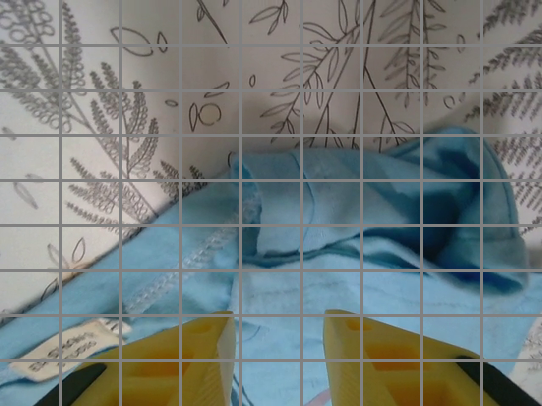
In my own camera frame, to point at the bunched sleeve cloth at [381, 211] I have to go up.
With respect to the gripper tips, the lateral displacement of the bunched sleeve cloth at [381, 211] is 3.3 centimetres to the right.
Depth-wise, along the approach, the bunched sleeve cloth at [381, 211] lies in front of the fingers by 2.7 centimetres.
